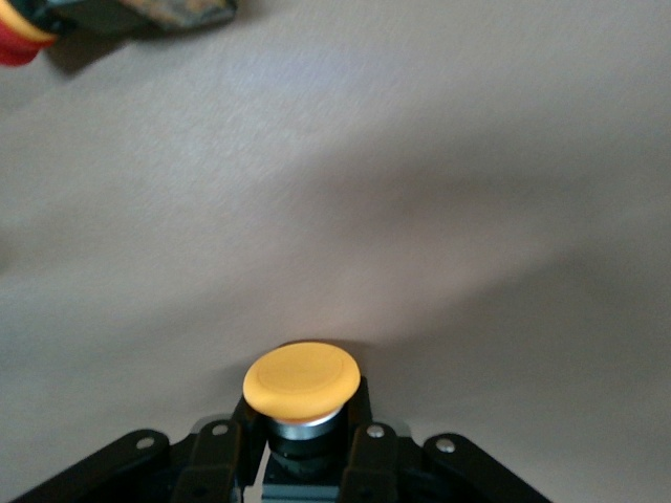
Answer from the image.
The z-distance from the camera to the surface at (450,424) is sixteen centimetres.
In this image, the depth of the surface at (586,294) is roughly fourteen centimetres.
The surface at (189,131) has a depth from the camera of fourteen centimetres.
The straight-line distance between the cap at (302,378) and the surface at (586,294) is ten centimetres.
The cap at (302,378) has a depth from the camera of thirteen centimetres.
